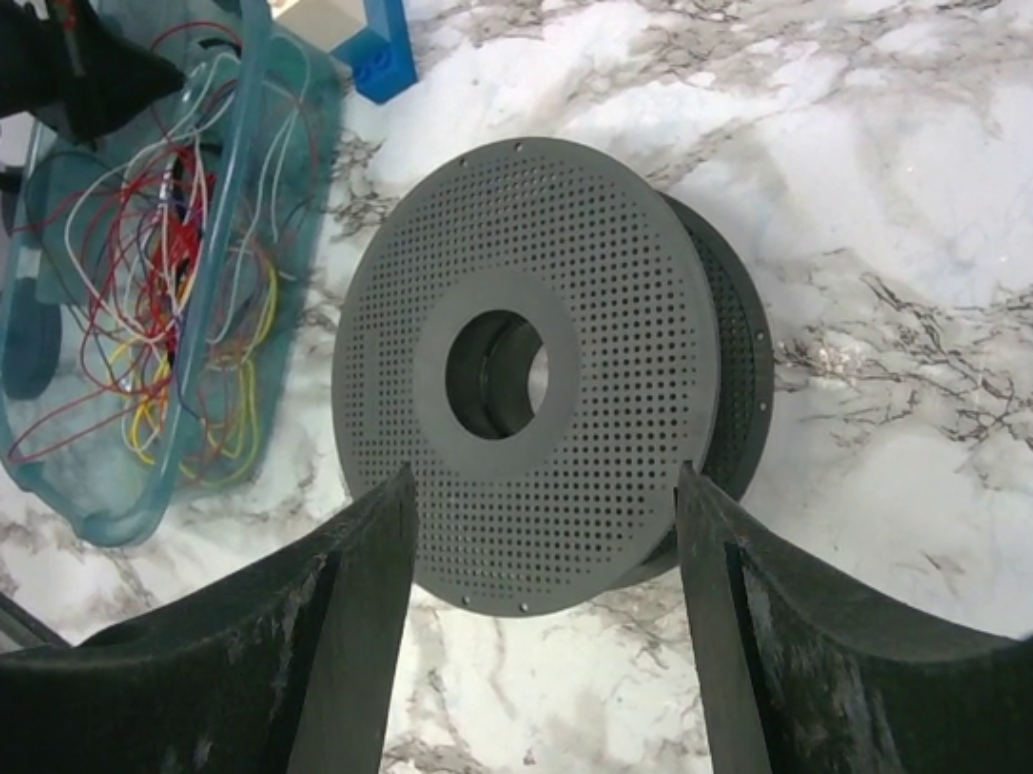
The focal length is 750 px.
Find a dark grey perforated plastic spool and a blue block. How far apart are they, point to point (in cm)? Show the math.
Dark grey perforated plastic spool: pixel (539, 231), depth ≈ 30.5 cm
Blue block: pixel (377, 54), depth ≈ 42.6 cm
Difference in the image plane ≈ 16.2 cm
Depth difference = 42.6 − 30.5 = 12.1 cm
Total distance = √(difference in the image plane² + depth difference²) = √(16.2² + 12.1²) = 20.2 cm
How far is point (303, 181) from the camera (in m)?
0.48
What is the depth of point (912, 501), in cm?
28.6
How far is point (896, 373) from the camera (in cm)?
29.2
